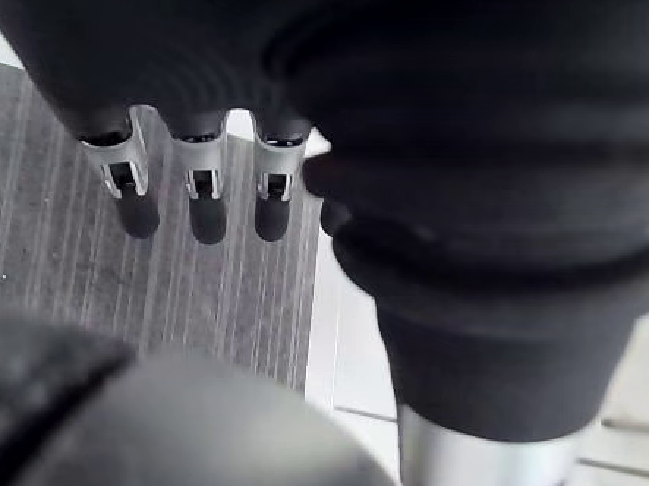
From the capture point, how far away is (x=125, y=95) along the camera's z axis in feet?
0.27

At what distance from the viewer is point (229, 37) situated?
6.5 cm

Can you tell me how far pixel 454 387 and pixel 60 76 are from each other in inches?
3.31

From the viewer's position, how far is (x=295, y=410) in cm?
8.6

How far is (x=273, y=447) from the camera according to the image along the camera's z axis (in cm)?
6.9

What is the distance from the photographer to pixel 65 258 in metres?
0.47

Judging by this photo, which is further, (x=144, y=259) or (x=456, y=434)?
(x=144, y=259)

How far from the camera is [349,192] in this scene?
0.06 m

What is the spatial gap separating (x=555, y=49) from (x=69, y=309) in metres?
0.52

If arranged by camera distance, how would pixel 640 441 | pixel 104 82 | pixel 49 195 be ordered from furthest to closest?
pixel 49 195
pixel 640 441
pixel 104 82

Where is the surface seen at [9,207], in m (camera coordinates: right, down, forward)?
(-0.334, -0.039, 0.450)

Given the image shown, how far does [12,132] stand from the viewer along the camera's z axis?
1.513 ft

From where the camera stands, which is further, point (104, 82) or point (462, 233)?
point (104, 82)

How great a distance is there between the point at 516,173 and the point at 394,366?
3.5cm

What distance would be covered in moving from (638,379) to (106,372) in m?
0.35

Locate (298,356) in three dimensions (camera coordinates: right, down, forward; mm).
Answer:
(-36, 152, 595)

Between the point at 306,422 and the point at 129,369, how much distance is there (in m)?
0.04

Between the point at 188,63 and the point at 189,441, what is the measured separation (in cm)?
5.8

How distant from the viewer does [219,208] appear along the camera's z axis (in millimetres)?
197

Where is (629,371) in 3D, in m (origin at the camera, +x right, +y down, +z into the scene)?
(0.207, 0.088, 0.317)

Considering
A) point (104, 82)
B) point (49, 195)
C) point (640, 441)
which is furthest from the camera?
point (49, 195)

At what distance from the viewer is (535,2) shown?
48 millimetres

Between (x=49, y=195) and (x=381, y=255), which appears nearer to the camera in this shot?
(x=381, y=255)
